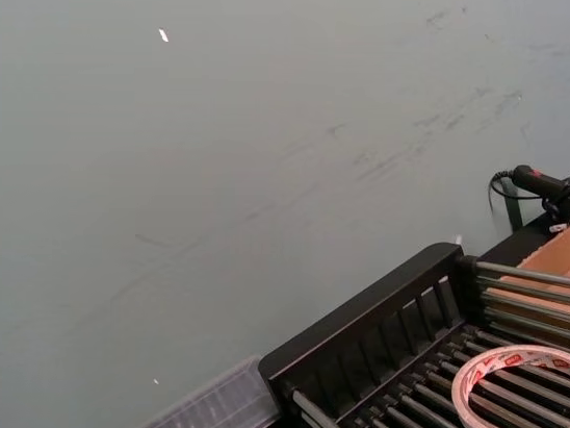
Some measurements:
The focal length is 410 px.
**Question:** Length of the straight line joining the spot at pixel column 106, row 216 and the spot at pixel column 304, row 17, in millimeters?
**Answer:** Roughly 267 millimeters

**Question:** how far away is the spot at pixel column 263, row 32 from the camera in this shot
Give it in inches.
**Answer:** Roughly 15 inches

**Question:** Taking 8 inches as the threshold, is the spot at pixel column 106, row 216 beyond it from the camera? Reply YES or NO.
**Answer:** YES

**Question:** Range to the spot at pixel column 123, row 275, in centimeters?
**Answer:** Roughly 41 centimeters

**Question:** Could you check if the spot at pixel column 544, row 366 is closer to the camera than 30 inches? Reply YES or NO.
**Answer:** YES

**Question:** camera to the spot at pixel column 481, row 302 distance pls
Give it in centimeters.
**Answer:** Roughly 43 centimeters

